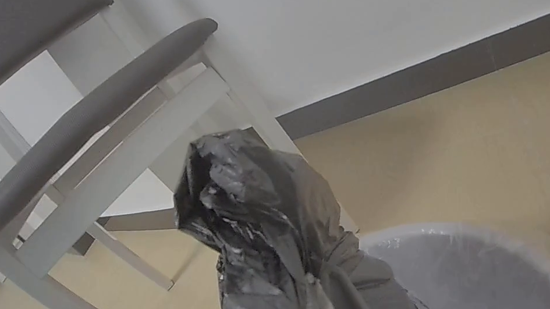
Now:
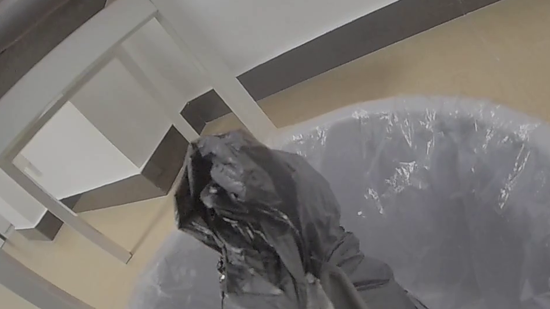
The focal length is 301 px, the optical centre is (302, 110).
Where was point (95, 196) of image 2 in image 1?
[130, 220]
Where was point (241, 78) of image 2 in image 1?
[280, 119]
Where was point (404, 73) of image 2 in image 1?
[438, 128]
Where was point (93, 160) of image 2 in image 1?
[136, 190]
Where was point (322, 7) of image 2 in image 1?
[362, 60]
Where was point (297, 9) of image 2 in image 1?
[339, 60]
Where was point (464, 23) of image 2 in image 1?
[495, 80]
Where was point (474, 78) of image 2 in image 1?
[503, 141]
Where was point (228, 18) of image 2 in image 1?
[271, 64]
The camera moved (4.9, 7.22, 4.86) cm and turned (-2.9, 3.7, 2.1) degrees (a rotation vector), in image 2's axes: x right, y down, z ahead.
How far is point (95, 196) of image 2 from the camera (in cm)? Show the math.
Match in image 1: (130, 220)
Lens distortion: too large to triangulate
Estimated depth ≈ 86.6 cm
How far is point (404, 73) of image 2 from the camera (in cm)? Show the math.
Match in image 1: (438, 128)
Lens distortion: too large to triangulate
Estimated depth ≈ 58.7 cm
